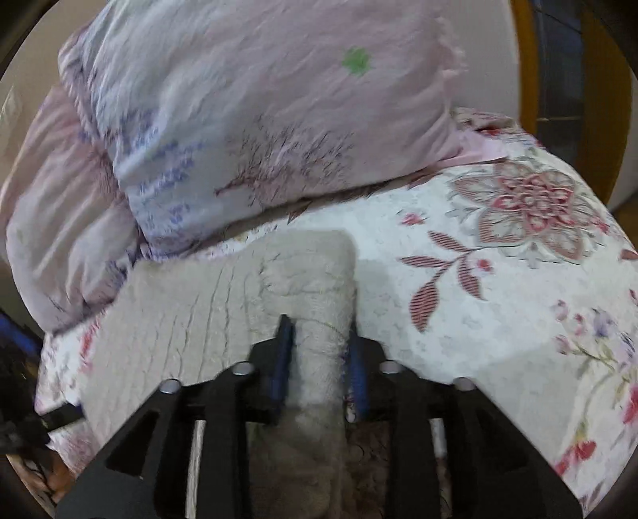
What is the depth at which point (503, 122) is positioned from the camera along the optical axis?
251mm

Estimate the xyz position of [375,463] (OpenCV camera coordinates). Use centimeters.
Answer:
(3.2, 11.3, 9.9)

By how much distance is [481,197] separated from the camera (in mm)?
193

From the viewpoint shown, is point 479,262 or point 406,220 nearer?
point 479,262

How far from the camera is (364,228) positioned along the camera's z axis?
211 mm

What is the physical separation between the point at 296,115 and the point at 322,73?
0.139 ft

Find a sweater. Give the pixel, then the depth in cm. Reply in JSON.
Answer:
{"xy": [323, 347], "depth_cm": 11.3}

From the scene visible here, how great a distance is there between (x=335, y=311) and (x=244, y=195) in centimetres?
16.1

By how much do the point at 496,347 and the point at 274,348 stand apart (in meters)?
0.132

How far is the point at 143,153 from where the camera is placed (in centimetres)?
18.2

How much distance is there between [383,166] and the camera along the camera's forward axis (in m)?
0.215

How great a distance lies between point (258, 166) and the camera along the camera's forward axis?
0.679ft

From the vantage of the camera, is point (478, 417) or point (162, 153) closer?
point (478, 417)

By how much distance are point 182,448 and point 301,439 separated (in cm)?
5.0

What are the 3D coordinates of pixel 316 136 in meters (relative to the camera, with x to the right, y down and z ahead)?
(-0.002, -0.105, 0.188)

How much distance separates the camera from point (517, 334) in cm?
11.4

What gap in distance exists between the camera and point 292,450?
78 millimetres

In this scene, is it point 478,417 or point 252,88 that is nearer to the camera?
point 478,417
